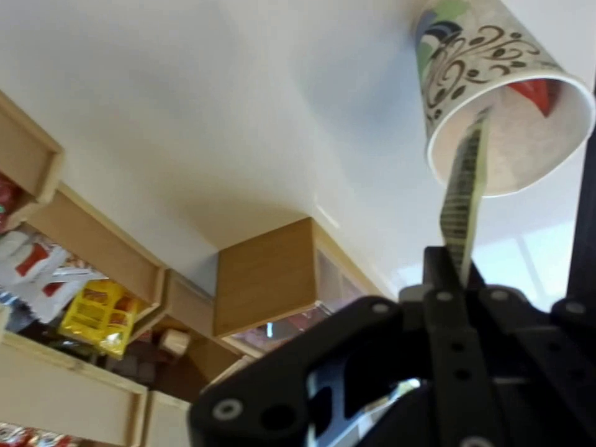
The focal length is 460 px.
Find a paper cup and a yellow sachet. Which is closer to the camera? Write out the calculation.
Paper cup: pixel (487, 62), depth ≈ 22.2 cm
Yellow sachet: pixel (466, 192), depth ≈ 14.6 cm
Depths: 14.6 < 22.2
Closer to the camera: yellow sachet
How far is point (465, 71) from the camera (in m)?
0.227
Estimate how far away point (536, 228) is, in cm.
51.3
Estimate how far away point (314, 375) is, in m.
0.096
